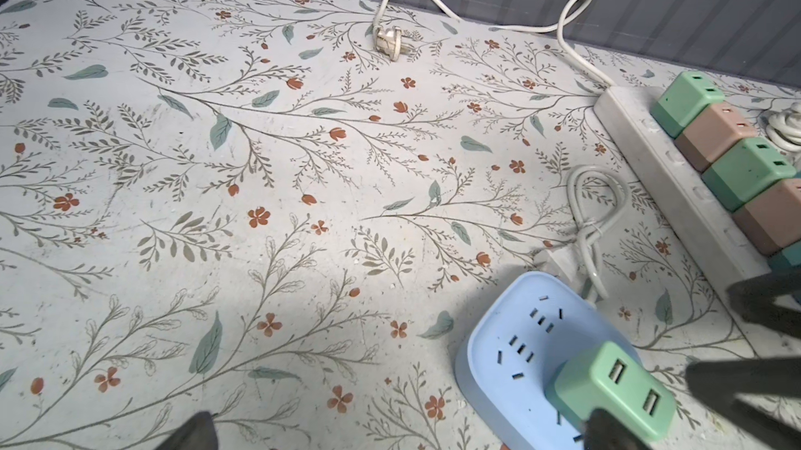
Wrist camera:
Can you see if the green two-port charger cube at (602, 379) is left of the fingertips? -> Nope
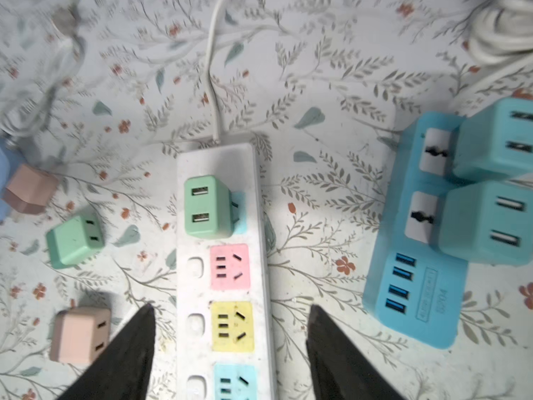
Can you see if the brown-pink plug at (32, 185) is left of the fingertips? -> Yep
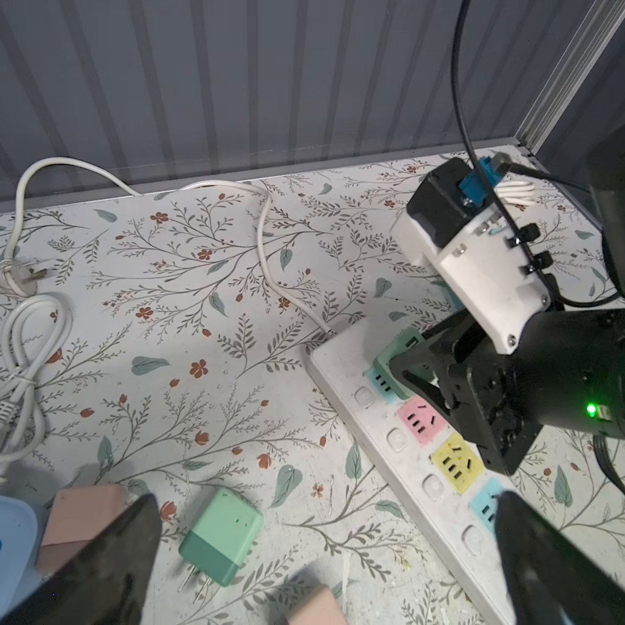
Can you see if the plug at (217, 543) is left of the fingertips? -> Yep
